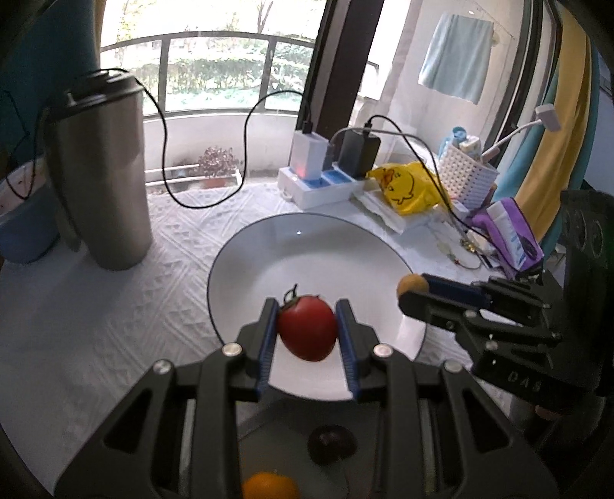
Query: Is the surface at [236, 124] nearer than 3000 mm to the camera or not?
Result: yep
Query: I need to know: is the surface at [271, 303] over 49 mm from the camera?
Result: yep
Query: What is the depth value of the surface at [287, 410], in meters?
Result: 0.127 m
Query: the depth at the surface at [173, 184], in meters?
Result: 1.414 m
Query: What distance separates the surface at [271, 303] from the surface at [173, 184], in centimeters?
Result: 165.0 cm
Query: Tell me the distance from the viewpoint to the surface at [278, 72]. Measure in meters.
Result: 1.421 m
